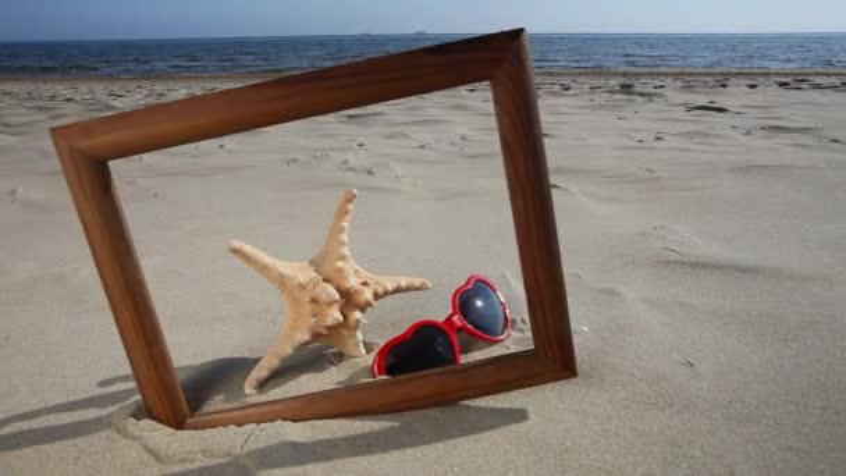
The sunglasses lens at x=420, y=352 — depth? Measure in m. 0.753
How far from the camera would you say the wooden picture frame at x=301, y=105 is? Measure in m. 0.576
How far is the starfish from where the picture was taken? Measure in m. 0.743
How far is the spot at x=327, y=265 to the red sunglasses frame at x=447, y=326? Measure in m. 0.124
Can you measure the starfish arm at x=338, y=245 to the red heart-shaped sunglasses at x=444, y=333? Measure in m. 0.124
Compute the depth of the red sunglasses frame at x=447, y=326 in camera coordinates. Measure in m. 0.781
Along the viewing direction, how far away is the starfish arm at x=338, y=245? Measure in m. 0.758
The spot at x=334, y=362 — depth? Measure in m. 0.789
